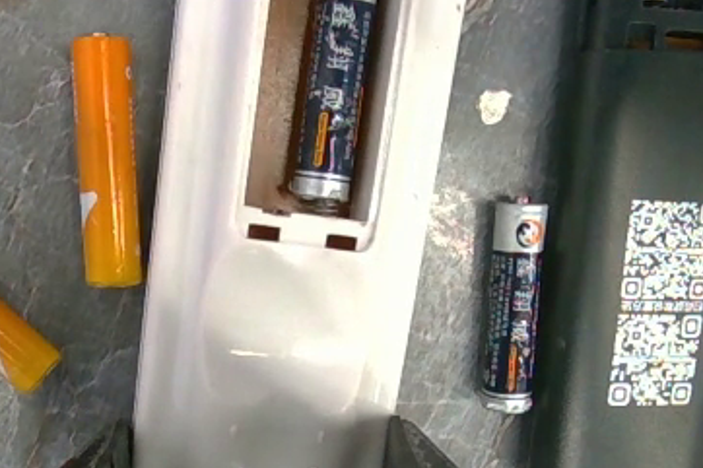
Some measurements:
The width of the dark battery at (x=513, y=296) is 10 millimetres.
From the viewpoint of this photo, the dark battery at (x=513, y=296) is 149 millimetres away.
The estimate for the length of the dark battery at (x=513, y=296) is 41 millimetres.
